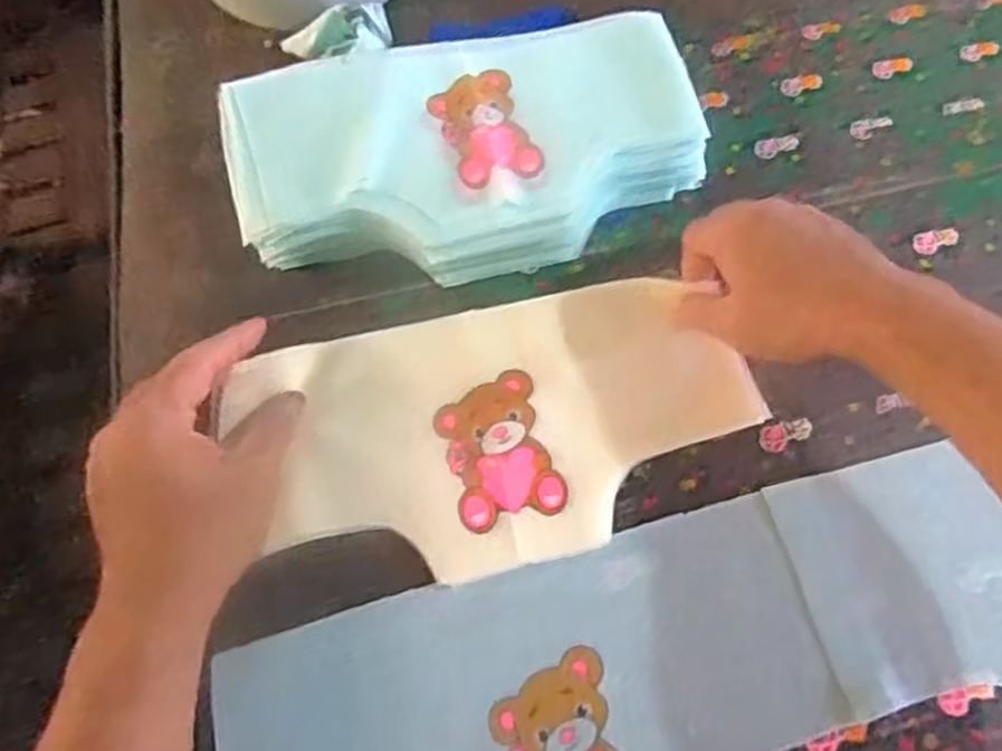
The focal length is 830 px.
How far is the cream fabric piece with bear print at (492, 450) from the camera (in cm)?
47.1
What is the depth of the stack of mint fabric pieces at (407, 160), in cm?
53.7
